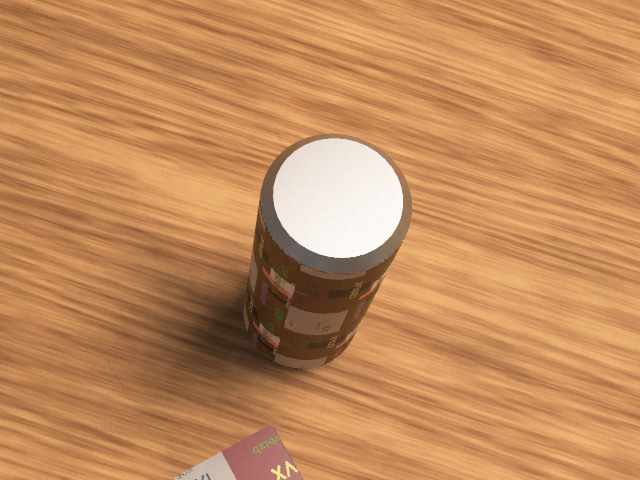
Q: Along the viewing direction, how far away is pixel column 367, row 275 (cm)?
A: around 34.4 centimeters
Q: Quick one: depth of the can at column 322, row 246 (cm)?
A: around 33.3 centimeters
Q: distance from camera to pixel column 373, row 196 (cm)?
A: around 34.2 centimeters
